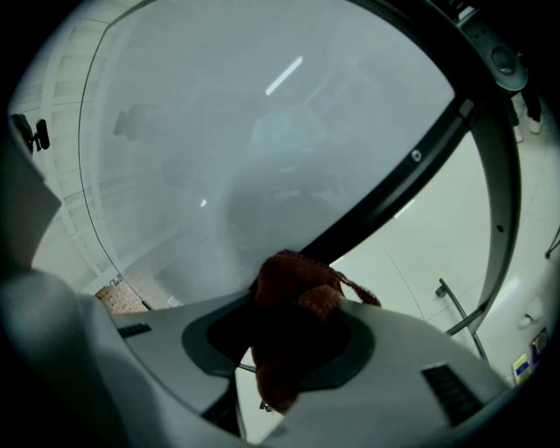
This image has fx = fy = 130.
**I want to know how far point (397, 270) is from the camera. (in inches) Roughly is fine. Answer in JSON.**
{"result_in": 29}

